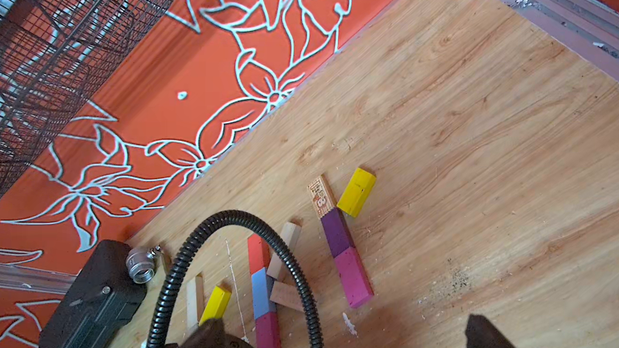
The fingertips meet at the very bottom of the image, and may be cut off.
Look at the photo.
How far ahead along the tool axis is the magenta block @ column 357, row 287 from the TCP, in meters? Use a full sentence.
Looking down the gripper's axis, the fingertips are behind the magenta block @ column 357, row 287 by 0.21 meters.
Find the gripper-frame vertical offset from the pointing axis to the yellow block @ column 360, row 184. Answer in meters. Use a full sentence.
The up/down offset of the yellow block @ column 360, row 184 from the tool axis, in the tool frame, is 0.14 meters down.
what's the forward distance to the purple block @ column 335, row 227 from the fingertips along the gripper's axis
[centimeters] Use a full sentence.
The forward offset of the purple block @ column 335, row 227 from the gripper's fingertips along the gripper's axis is 28 centimeters.
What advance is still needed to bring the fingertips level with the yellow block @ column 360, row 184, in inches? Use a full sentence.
The axial distance from the jaws to the yellow block @ column 360, row 184 is 12 inches.
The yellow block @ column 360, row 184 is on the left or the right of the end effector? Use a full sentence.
Horizontally, the yellow block @ column 360, row 184 is offset from the gripper to the right.
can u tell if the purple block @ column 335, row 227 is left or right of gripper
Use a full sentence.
Relative to the gripper, the purple block @ column 335, row 227 is on the left.
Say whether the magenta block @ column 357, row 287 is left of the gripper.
no
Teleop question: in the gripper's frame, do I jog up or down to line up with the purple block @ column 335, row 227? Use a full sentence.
To aim directly at the purple block @ column 335, row 227, the end effector must shift, in its own frame, down.
